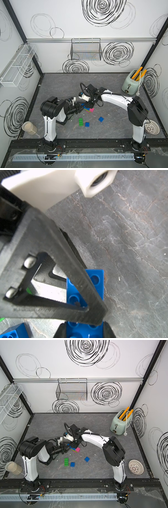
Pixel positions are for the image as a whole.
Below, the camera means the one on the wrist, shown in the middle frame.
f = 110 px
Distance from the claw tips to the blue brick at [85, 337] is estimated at 0.7 centimeters.
